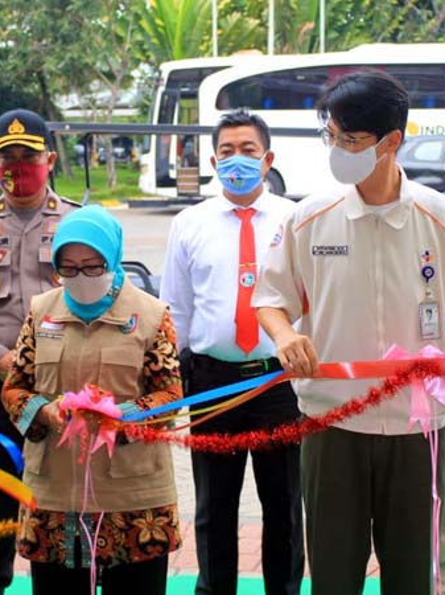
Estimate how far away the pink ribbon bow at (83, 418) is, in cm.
352.7
